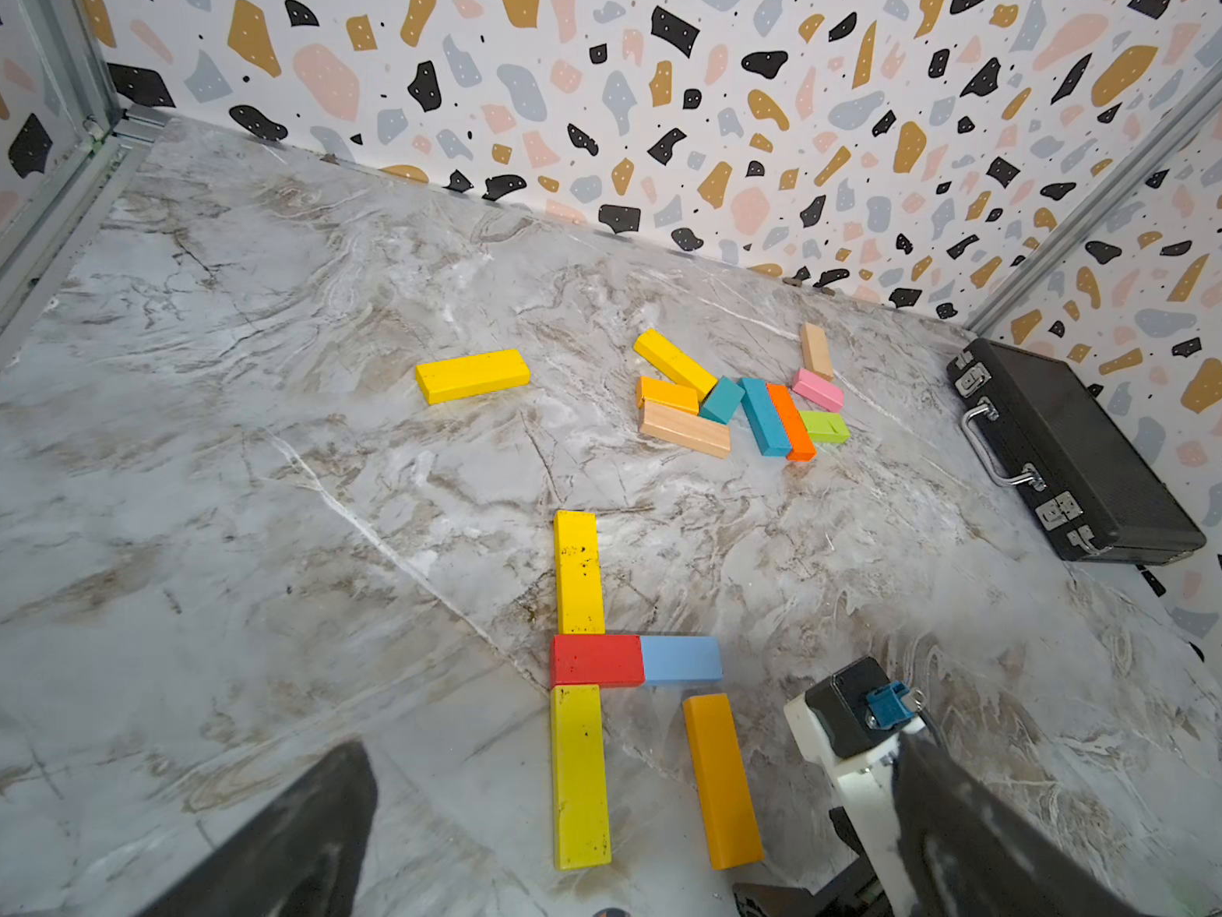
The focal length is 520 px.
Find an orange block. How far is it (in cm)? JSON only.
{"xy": [722, 780], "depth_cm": 32.8}
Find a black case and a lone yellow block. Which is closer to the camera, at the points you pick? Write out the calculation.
Black case: at (1065, 453), depth ≈ 61.4 cm
Lone yellow block: at (471, 376), depth ≈ 43.5 cm
Comparison: 43.5 < 61.4
Closer: lone yellow block
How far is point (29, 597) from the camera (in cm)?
27.1
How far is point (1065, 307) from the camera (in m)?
0.81
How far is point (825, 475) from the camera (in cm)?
54.6
